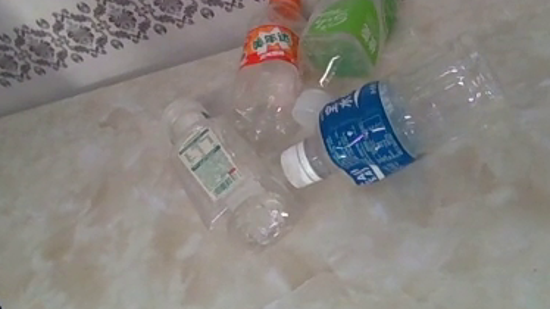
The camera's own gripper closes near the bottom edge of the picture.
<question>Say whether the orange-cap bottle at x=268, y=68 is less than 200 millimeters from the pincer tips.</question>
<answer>no</answer>
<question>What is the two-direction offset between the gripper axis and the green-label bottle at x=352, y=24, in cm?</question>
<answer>5.8 centimeters to the right, 8.5 centimeters down</answer>
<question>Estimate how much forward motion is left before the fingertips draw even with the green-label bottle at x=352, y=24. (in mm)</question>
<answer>360 millimeters</answer>
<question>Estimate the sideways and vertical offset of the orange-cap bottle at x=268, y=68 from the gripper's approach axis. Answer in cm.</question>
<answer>0.8 centimeters to the left, 12.2 centimeters down</answer>
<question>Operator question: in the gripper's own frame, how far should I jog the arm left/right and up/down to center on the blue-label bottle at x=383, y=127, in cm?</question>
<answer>6.6 centimeters to the right, 11.5 centimeters down</answer>
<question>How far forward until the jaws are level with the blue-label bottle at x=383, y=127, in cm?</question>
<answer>25.2 centimeters</answer>
